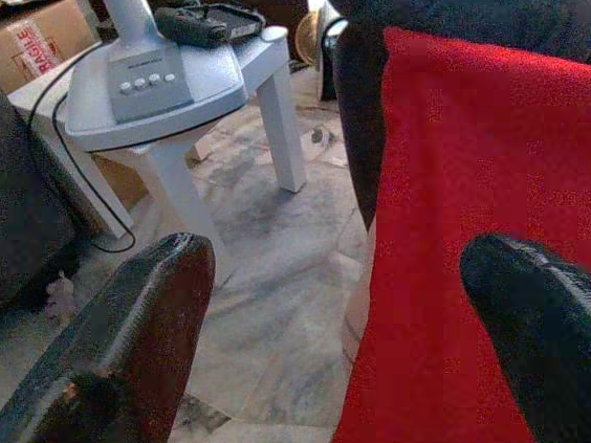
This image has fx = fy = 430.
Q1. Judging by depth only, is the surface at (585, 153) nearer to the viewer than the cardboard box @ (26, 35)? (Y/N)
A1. Y.

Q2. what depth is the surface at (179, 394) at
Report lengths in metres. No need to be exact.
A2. Approximately 0.08 m.

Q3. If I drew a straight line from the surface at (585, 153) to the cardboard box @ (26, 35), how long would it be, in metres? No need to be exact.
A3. Approximately 0.87 m.

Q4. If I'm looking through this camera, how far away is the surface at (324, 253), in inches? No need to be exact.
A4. Approximately 33 in.

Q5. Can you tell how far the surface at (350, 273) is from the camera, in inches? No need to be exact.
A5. Approximately 32 in.

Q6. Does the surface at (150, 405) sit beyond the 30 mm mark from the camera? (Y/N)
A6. Y.

